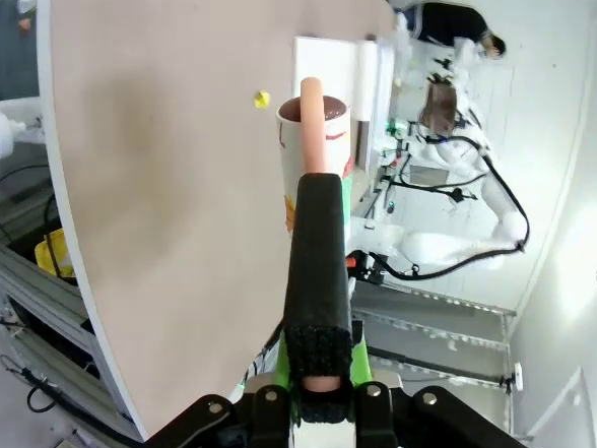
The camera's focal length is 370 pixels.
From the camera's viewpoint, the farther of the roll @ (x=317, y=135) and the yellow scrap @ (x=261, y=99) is the yellow scrap.
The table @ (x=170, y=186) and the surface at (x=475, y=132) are 132.2cm apart.
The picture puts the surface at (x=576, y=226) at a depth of 278.3cm.
